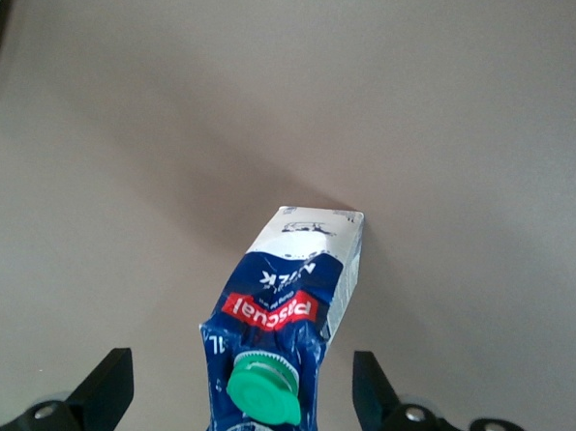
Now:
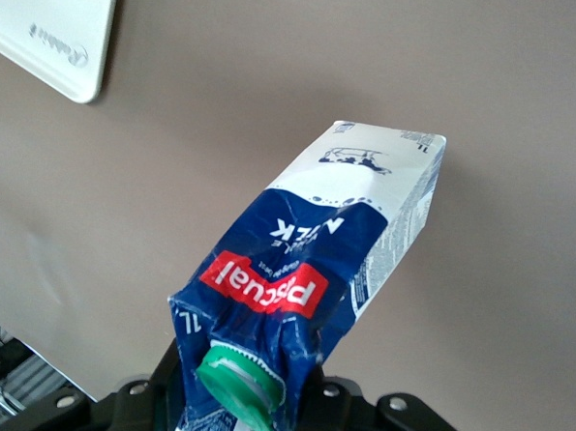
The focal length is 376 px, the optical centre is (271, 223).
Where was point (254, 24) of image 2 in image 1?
[151, 56]
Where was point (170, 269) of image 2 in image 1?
[49, 299]
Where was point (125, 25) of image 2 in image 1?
[10, 29]
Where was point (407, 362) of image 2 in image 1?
hidden
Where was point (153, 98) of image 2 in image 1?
[39, 113]
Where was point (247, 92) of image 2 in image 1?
[140, 124]
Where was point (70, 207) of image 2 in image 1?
out of view
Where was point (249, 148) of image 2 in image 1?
[139, 182]
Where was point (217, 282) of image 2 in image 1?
moved
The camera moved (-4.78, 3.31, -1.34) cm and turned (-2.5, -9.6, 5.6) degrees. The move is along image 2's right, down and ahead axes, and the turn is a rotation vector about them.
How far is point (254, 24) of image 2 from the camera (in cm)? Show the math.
Same point in image 1: (151, 56)
Lens distortion: small
With the camera's turn undone = (151, 56) rotated by (2.5, 9.6, -5.6) degrees = (200, 53)
Shift in x = 200 - 254 = -54 px
Pixels from centre = 200 - 271 = -71 px
Depth = (focal length * move right - pixels from centre * move ahead) / shift = (376 * (-4.78) - (-71) * (-1.34)) / (-54) = (-1797.28 - 95.14) / (-54) = -1892.42 / (-54) = 35.0 cm
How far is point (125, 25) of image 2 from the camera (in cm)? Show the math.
Same point in image 1: (10, 29)
Lens distortion: small
With the camera's turn undone = (10, 29) rotated by (2.5, 9.6, -5.6) degrees = (74, 50)
Shift in x = 74 - 125 = -51 px
Pixels from centre = 74 - 271 = -197 px
Depth = (focal length * move right - pixels from centre * move ahead) / shift = (376 * (-4.78) - (-197) * (-1.34)) / (-51) = (-1797.28 - 263.98) / (-51) = -2061.26 / (-51) = 40.4 cm
